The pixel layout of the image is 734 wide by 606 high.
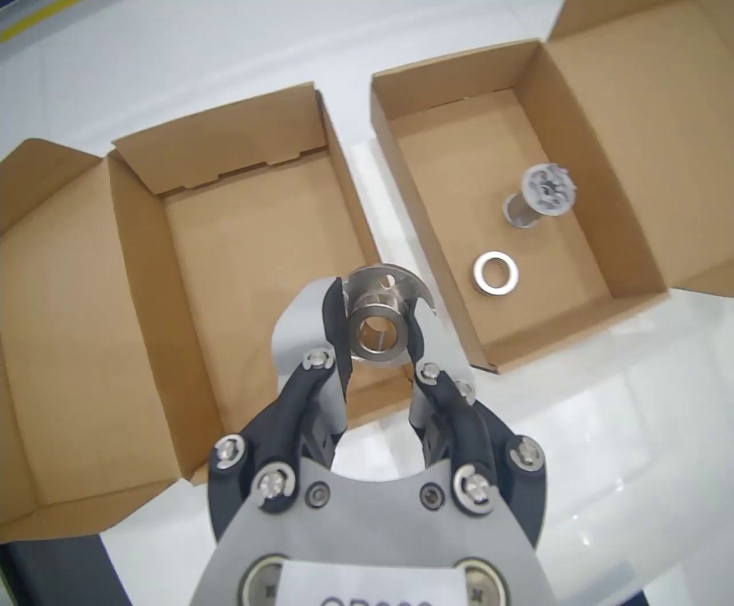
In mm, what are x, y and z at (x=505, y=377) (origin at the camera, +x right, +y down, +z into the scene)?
(159, 83, 307)

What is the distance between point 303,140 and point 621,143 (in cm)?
33.8

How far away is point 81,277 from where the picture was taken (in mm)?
242

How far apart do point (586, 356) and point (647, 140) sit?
0.243 meters

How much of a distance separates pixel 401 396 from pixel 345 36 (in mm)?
477

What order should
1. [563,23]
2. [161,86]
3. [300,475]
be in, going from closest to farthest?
[300,475] → [563,23] → [161,86]

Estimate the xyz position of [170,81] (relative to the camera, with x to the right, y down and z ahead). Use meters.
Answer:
(-0.281, -0.320, 0.367)

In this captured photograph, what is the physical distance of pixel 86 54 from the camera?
0.385m

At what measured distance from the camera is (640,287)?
28.1 cm

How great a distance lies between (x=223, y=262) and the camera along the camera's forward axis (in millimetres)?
304

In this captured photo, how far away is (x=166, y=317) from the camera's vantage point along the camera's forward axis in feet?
0.859

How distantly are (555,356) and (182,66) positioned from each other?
2.086 ft

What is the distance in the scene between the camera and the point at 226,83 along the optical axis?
0.362m

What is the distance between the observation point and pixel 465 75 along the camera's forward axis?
29.9 cm

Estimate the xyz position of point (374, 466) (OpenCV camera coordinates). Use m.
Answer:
(0.011, 0.174, 0.289)

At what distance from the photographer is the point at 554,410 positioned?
0.305 metres

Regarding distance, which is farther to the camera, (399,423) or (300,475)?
(399,423)

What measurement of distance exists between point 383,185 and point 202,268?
0.230 metres

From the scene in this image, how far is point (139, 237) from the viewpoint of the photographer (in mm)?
259

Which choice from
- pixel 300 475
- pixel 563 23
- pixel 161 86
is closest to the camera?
pixel 300 475

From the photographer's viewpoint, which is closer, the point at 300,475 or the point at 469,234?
the point at 300,475

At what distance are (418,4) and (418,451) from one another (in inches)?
23.94

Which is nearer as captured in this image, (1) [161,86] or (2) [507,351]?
(2) [507,351]
